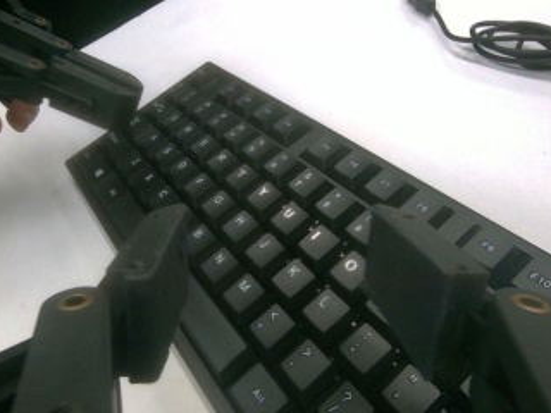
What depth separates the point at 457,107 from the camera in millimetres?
227

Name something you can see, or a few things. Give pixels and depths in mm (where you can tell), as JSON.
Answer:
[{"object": "cable coil", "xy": [534, 40]}, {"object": "keyboard", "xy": [259, 188], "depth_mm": 187}]

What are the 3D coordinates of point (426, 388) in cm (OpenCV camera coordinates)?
(4.8, 5.8, 12.4)

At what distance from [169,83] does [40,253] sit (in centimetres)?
16.8

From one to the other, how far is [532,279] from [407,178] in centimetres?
6.2

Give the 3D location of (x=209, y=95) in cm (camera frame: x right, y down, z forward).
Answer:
(-4.5, -7.5, 25.0)

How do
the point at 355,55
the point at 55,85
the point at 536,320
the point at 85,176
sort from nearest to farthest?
the point at 536,320 < the point at 55,85 < the point at 85,176 < the point at 355,55

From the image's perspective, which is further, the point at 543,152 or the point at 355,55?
the point at 355,55

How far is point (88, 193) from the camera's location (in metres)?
0.220

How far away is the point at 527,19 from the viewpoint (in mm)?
263

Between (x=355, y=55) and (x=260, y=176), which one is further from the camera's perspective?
(x=355, y=55)

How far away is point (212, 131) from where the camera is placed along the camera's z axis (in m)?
0.224

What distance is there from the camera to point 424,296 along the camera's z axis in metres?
0.078

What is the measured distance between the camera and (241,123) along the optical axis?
0.220 metres

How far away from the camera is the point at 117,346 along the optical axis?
68 mm

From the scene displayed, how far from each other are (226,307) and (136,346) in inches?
3.55

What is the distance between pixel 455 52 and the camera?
258 millimetres
